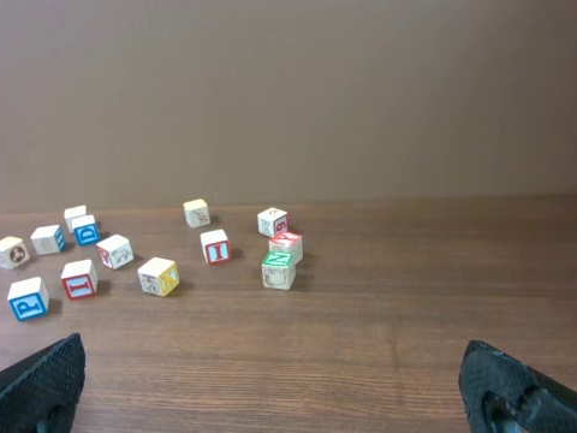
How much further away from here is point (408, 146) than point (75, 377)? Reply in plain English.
About 498 millimeters further away.
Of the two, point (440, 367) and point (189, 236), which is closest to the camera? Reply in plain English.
Closer: point (440, 367)
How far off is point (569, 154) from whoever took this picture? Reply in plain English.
Its depth is about 581 millimeters.
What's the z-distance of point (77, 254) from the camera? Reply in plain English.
Close to 521 millimeters.
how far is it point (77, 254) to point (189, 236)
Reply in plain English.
The distance is about 153 millimeters.
